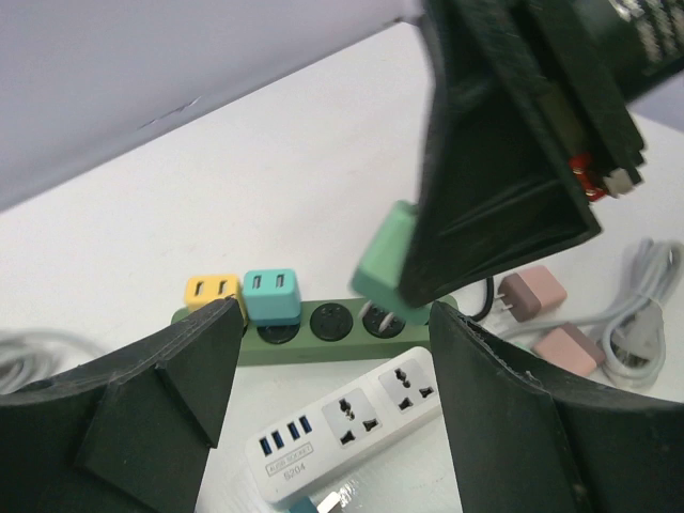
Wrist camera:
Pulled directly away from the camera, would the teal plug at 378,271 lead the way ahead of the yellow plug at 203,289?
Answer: No.
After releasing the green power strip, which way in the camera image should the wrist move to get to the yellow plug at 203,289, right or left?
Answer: Left.
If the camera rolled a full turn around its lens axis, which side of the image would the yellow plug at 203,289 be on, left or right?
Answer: Left.
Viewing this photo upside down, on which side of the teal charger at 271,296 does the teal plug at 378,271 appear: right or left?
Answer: Left.
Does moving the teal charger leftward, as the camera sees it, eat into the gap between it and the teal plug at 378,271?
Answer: No.
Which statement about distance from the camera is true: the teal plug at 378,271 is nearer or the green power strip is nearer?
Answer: The teal plug is nearer.
